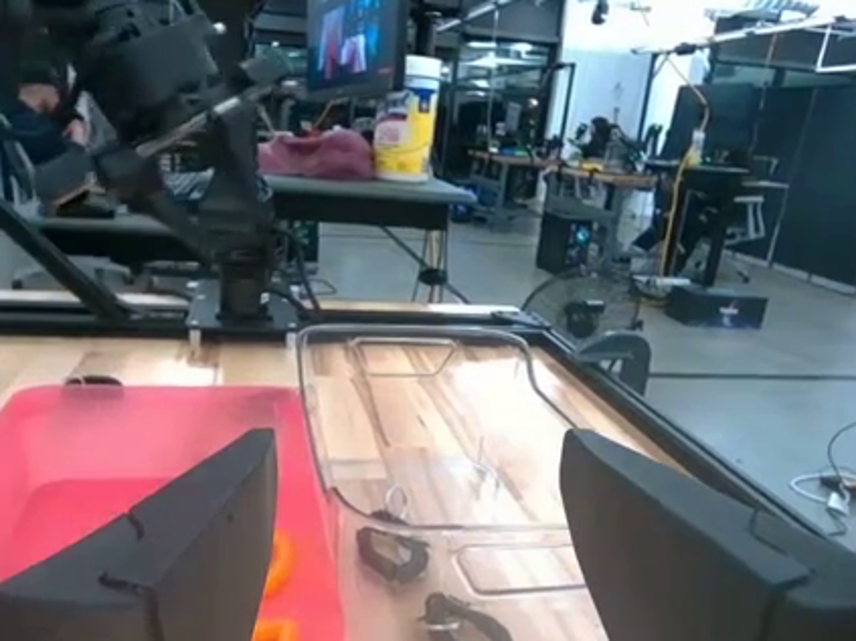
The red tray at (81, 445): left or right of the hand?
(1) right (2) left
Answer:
2
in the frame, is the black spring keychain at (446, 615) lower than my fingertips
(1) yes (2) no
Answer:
1
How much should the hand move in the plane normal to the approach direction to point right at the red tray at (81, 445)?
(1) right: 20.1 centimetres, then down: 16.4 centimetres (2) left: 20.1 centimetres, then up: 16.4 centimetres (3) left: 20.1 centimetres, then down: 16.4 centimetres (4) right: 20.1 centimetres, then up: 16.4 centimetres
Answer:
3
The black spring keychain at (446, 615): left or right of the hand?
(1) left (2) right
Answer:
2
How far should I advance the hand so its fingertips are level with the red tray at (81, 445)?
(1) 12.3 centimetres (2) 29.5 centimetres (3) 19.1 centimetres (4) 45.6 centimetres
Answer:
2
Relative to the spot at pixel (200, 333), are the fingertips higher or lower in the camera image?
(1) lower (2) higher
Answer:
1
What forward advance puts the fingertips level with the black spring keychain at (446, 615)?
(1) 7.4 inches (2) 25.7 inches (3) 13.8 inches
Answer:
1
